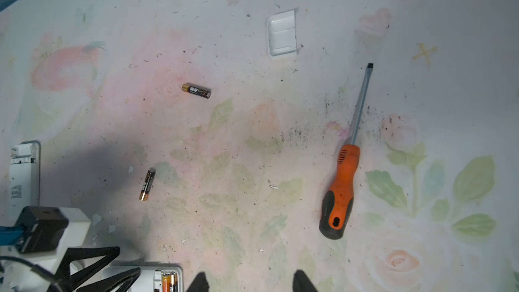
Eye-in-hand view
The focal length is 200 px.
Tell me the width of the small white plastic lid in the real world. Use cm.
3.7 centimetres
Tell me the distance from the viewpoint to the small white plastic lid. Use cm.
27.3 centimetres
